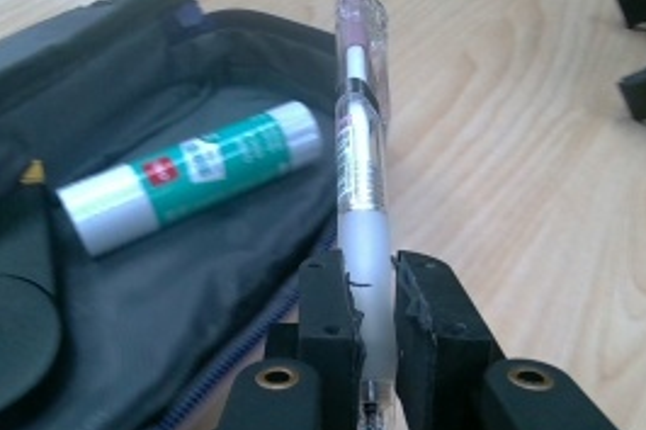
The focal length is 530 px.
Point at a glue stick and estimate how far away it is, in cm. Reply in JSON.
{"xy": [159, 188], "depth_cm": 18.2}
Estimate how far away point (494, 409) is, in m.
0.068
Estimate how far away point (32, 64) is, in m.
0.186
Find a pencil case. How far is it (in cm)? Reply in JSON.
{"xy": [120, 331], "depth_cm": 17.1}
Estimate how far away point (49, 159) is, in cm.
19.9
